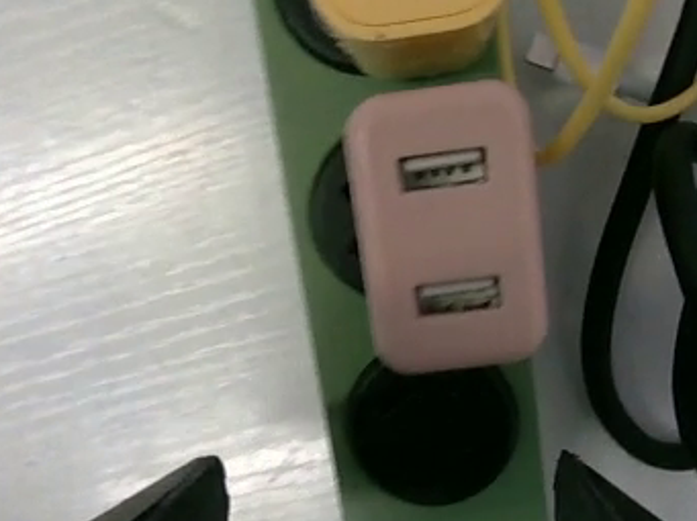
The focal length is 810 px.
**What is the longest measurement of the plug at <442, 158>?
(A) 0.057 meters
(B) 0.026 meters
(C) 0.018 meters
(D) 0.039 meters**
(D) 0.039 meters

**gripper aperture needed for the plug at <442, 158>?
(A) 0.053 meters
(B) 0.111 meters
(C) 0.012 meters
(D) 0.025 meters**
(D) 0.025 meters

